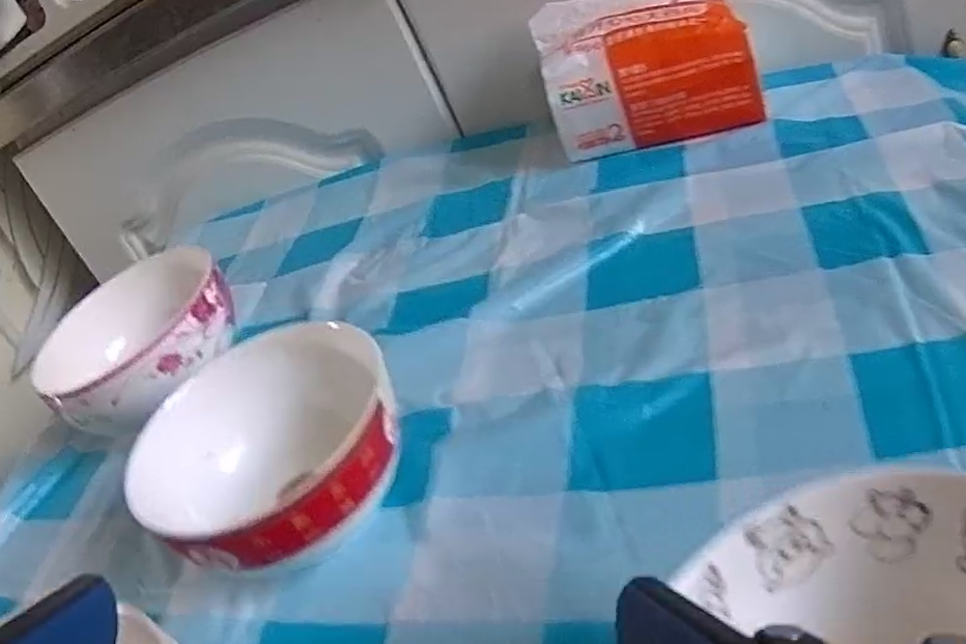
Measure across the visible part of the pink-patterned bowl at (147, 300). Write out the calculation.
Physical size: about 11.2 cm
Opposite edges: (57, 412), (217, 267)
Size in the image = sqrt((217 - 57)^2 + (412 - 267)^2) = 216 px
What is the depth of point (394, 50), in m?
0.497
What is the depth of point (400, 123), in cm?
53.8
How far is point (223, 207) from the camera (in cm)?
62.1
